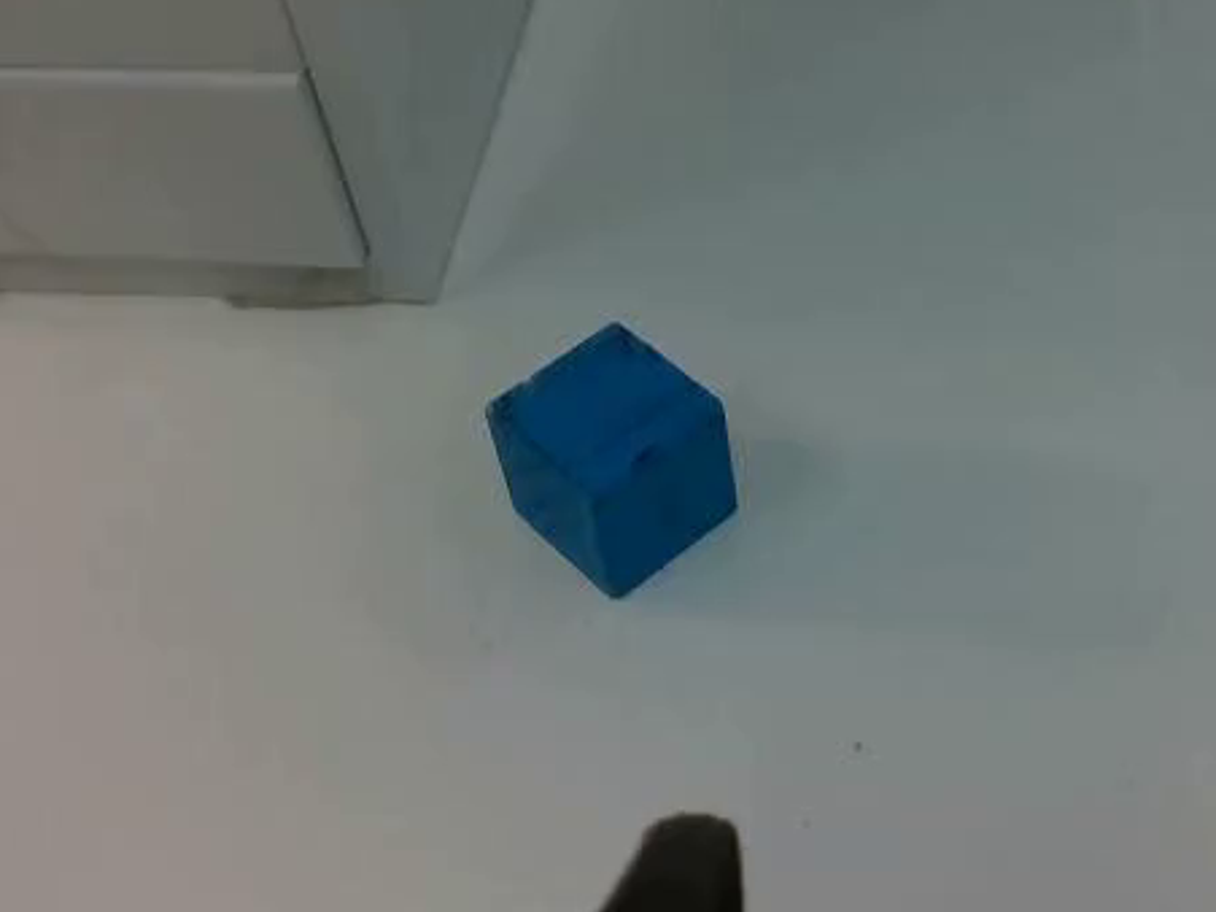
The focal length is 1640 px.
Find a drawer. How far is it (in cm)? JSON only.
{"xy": [74, 163], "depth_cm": 51.9}
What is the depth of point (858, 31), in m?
0.658
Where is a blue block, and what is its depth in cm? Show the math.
Position in the image: (613, 441)
Edges: (550, 365), (686, 546)
Size in the image = √((686 − 550)² + (546 − 365)²) = 226 px
Real size ≈ 6.6 cm
Distance from the camera = focal length × real size / size in the image = 1640 × 6.6 / 226 = 47.9 cm
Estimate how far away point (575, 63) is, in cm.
65.1
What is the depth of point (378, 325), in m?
0.557
